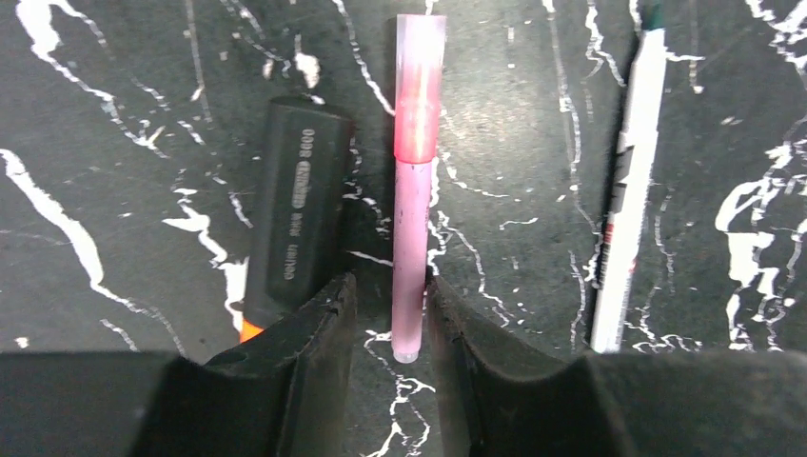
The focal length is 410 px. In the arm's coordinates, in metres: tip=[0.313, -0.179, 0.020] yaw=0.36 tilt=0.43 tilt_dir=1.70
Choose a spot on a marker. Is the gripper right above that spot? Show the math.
Marker: pixel (645, 85)
Going straight down, the gripper lands at: (389, 281)
Gap right in the image: about 0.078 m
Gap up in the image: about 0.067 m
Image right, in the arm's axes = (cos(yaw), sin(yaw)) = (cos(0.36), sin(0.36)) = (0.936, 0.352)
Image up, in the arm's axes = (-sin(yaw), cos(yaw)) = (-0.352, 0.936)
Move = gap right * image right + gap up * image up = 0.078 * (0.936, 0.352) + 0.067 * (-0.352, 0.936) = (0.049, 0.090) m
Goal = tip + move = (0.313, -0.179) + (0.049, 0.090) = (0.362, -0.089) m
Length of the move = sqrt(0.049^2 + 0.090^2) = 0.102 m
Lined up (within 0.02 m)? 0.102 >= 0.02, so no
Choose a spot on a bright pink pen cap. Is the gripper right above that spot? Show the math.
Bright pink pen cap: pixel (422, 29)
Going straight down, the gripper lands at: (389, 281)
Gap right in the image: about 0.008 m
Gap up in the image: about 0.081 m
Image right, in the arm's axes = (cos(yaw), sin(yaw)) = (cos(0.36), sin(0.36)) = (0.936, 0.352)
Image up, in the arm's axes = (-sin(yaw), cos(yaw)) = (-0.352, 0.936)
Move = gap right * image right + gap up * image up = 0.008 * (0.936, 0.352) + 0.081 * (-0.352, 0.936) = (-0.021, 0.079) m
Goal = tip + move = (0.313, -0.179) + (-0.021, 0.079) = (0.292, -0.100) m
Length of the move = sqrt((-0.021)^2 + 0.079^2) = 0.082 m
Lined up (within 0.02 m)? 0.082 >= 0.02, so no
